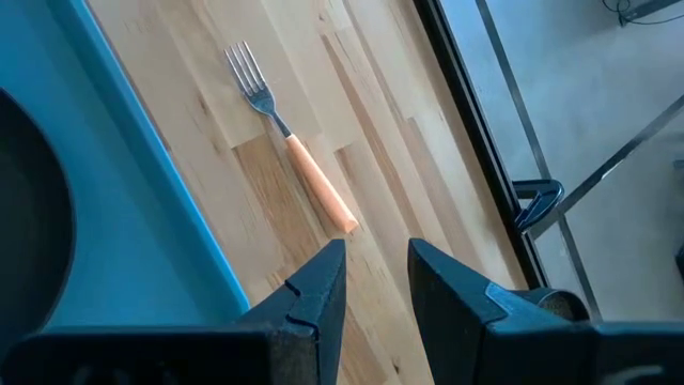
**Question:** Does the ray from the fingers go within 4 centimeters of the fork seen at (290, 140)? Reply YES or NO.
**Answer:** NO

